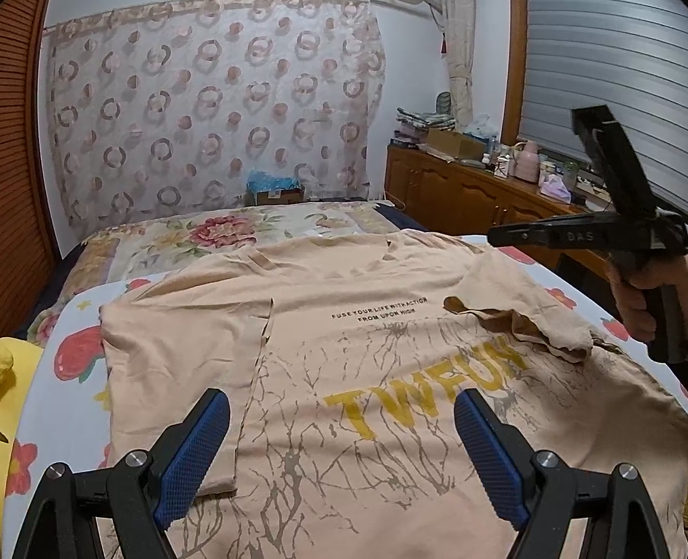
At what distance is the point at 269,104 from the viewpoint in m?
1.715

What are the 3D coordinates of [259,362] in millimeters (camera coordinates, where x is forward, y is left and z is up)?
(227, 63, -61)

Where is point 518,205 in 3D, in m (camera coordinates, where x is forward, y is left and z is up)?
(1.291, -0.800, 0.357)

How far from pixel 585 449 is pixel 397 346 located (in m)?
0.177

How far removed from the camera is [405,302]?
31.1 cm

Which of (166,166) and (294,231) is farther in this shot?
(166,166)

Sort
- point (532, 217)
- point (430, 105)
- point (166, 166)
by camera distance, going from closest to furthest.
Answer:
point (532, 217), point (166, 166), point (430, 105)

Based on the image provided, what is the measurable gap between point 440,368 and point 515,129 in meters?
1.955

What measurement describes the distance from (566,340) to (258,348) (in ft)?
0.940

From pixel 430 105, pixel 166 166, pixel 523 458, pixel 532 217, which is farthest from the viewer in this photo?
pixel 430 105

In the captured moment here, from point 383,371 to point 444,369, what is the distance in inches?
1.93

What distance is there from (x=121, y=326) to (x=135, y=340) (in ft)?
0.096

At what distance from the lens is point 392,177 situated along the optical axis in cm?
219.9

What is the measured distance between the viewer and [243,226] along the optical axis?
1146mm

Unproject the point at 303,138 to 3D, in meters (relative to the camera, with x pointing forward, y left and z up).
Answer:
(1.898, 0.252, 0.903)

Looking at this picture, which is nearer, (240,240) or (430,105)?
(240,240)

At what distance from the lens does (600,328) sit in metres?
0.296

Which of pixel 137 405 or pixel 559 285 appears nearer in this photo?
pixel 137 405

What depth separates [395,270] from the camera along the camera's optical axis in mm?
370

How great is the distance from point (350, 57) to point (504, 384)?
2145 mm

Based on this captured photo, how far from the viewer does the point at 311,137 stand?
1.908m

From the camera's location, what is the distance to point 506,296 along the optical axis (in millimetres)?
333

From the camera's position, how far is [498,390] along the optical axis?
214 mm
